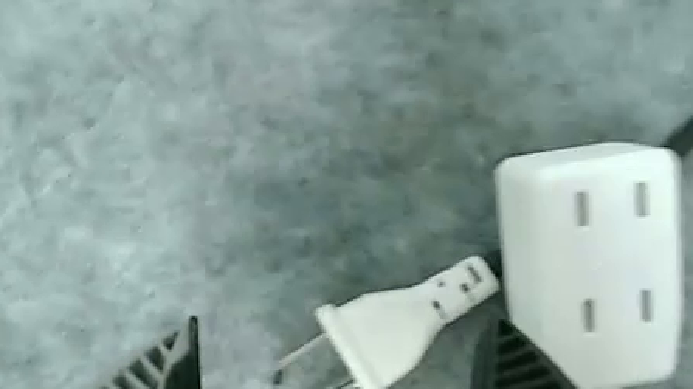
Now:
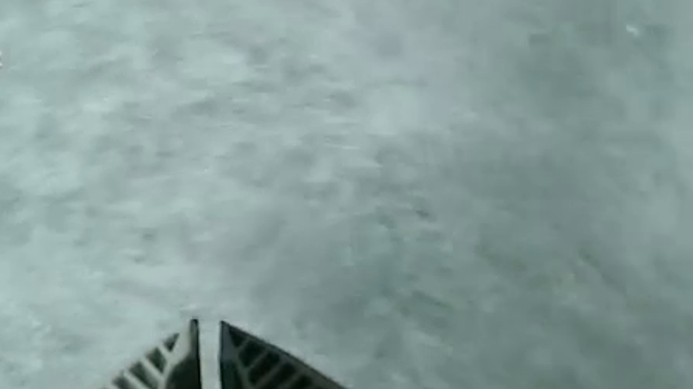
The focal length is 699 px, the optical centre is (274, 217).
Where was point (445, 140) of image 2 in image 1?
[87, 41]
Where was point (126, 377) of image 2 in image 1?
on the gripper
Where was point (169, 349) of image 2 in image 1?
on the gripper
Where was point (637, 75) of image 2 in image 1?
out of view
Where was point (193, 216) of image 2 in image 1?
out of view
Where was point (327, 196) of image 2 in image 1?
out of view
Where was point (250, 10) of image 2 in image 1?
out of view
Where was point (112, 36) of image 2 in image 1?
out of view
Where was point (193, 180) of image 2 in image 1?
out of view
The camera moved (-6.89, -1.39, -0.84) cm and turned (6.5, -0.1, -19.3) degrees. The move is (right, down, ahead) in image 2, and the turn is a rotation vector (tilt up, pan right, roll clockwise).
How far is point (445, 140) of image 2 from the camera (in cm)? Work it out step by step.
Same point in image 1: (87, 41)
Lens distortion: small
With the camera's turn undone = (87, 41) rotated by (-6.5, 0.1, 19.3) degrees = (147, 72)
Disparity in x = 147 - 445 = -298 px
Pixels from centre = 147 - 274 = -127 px
Depth = (focal length * move right - pixels from centre * move ahead) / disparity = (699 * (-6.89) - (-127) * (-0.84)) / (-298) = (-4816.11 - 106.68) / (-298) = -4922.79 / (-298) = 16.5 cm
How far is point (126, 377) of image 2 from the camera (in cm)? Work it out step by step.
Same point in image 1: it moves with the camera, so can't triangulate
Depth: about 10.6 cm
